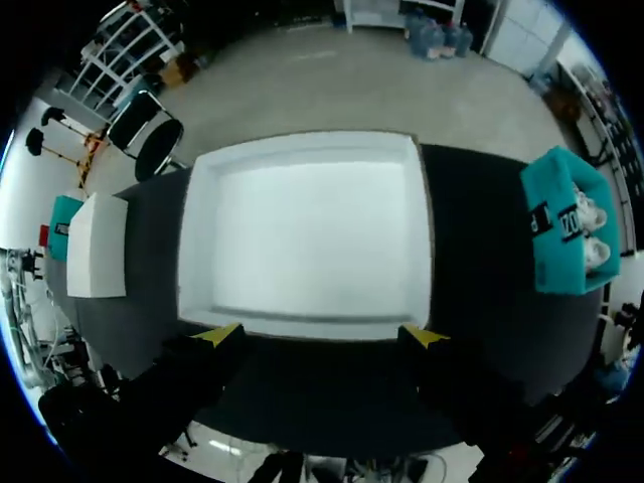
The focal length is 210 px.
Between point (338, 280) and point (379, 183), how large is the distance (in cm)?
18.5

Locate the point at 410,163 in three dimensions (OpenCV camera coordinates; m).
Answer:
(0.124, -0.117, 0.265)

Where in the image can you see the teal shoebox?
[564, 226]

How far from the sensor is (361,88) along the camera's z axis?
49.22 inches

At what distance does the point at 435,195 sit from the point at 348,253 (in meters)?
0.197

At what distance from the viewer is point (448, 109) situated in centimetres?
115.0

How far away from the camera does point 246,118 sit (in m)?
1.331

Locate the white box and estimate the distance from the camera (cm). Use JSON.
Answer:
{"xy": [313, 231], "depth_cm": 36.5}

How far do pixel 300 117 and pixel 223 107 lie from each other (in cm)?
76.6

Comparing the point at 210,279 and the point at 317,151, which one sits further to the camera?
the point at 210,279

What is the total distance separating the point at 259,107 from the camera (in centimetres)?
133.2

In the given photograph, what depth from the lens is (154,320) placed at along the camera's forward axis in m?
0.397

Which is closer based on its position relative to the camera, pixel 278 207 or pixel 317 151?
pixel 317 151

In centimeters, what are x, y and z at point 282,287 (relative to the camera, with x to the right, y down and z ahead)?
(-7.0, 7.0, 36.1)

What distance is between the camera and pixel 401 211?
34.9cm

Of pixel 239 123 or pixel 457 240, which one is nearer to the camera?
pixel 457 240

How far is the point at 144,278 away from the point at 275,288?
394mm

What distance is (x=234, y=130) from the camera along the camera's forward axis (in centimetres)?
132.4

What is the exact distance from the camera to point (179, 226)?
411 mm
